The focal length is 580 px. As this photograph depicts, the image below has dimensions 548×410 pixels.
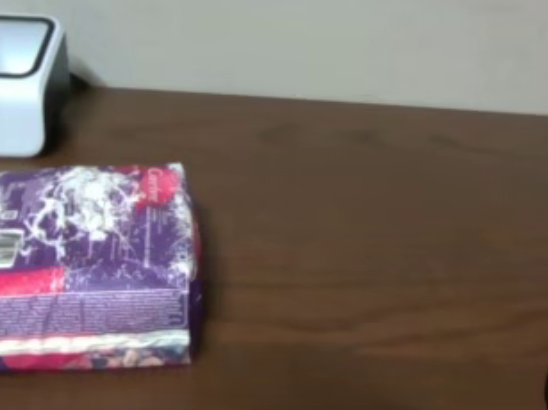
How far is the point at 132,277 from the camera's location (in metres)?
0.276

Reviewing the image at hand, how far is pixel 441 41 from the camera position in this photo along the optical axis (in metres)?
0.574

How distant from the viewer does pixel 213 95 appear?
1.977 feet

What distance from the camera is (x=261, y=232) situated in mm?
406

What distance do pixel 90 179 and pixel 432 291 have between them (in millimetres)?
220

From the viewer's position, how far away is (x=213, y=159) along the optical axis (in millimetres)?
489

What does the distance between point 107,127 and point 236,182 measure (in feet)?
0.489

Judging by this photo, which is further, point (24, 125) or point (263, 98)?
point (263, 98)

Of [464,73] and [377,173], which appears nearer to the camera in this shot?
[377,173]

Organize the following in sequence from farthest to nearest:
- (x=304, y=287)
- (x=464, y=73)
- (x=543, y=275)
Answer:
(x=464, y=73) > (x=543, y=275) > (x=304, y=287)

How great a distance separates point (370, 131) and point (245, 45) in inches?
5.99

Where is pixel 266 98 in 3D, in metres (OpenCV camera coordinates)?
(-0.008, -0.111, 0.603)

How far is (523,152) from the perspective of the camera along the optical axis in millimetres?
540

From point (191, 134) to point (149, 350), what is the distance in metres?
0.274

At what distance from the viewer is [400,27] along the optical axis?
1.859 feet

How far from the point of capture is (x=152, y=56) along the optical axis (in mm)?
584

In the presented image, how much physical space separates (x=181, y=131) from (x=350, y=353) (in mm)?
285

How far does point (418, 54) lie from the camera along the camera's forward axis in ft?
1.906

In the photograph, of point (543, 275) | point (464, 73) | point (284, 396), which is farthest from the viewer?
point (464, 73)

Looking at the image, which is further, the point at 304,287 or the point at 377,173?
the point at 377,173

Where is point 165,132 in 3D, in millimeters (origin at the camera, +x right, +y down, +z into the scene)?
(-100, -66, 524)

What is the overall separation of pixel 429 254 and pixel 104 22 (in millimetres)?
387

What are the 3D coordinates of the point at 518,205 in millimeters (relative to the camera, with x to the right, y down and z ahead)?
(190, 0, 460)
